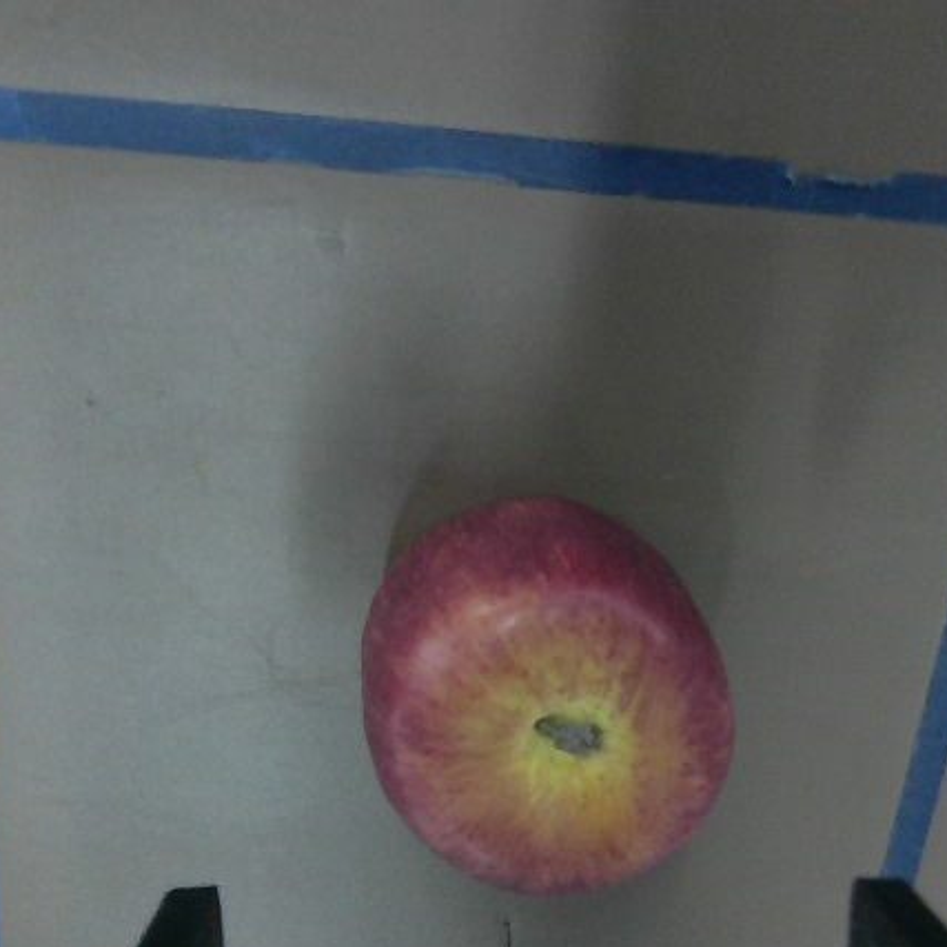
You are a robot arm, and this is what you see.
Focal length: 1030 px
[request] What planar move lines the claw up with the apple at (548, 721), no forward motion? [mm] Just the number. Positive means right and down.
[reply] +5, -21
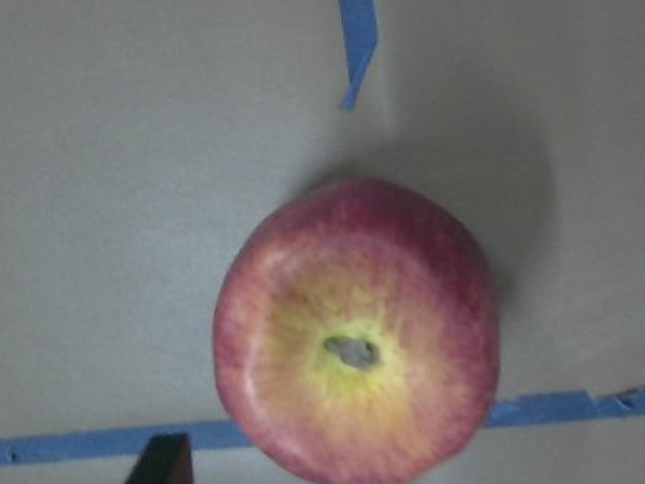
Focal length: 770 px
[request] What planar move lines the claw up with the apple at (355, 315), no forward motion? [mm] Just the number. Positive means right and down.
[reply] -14, -24
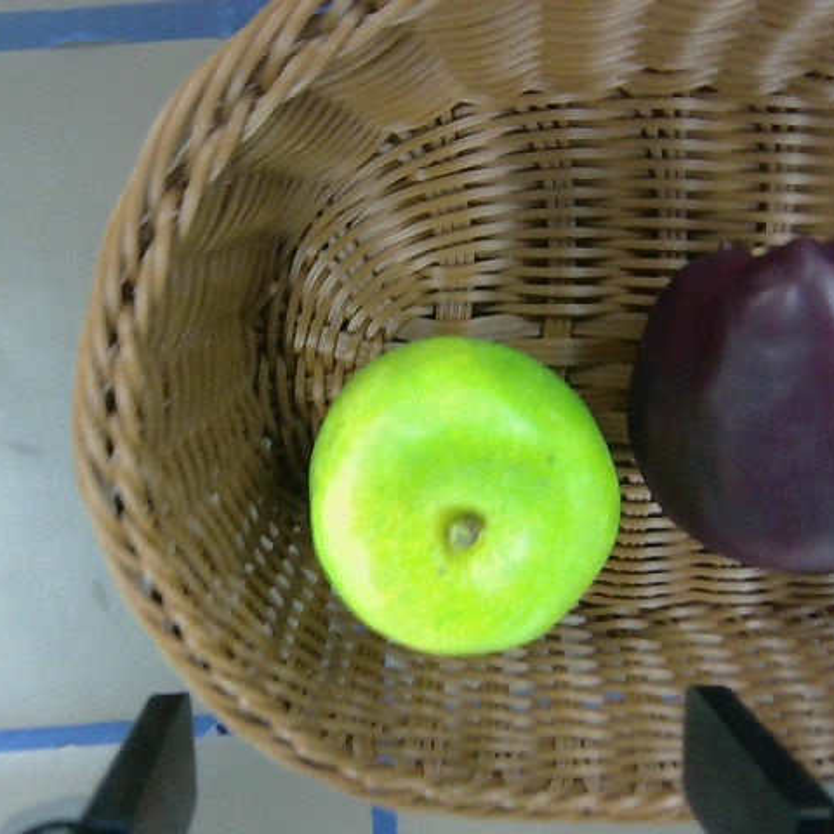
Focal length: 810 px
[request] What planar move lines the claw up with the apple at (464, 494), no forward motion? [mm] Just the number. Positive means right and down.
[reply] +9, -36
